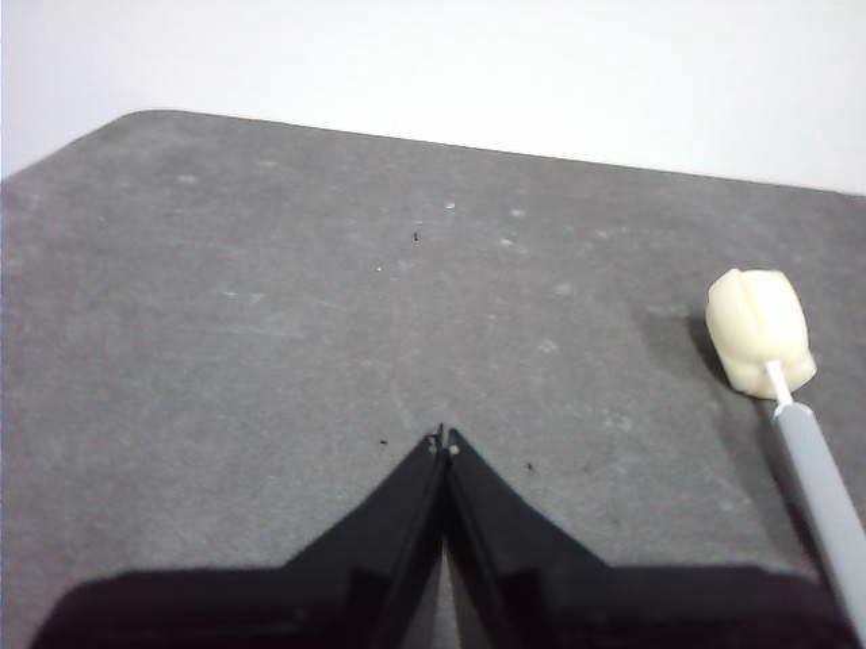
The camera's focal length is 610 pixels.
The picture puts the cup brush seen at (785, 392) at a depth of 342 mm.
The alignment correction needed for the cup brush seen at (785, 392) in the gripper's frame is 189 mm right and 83 mm down.
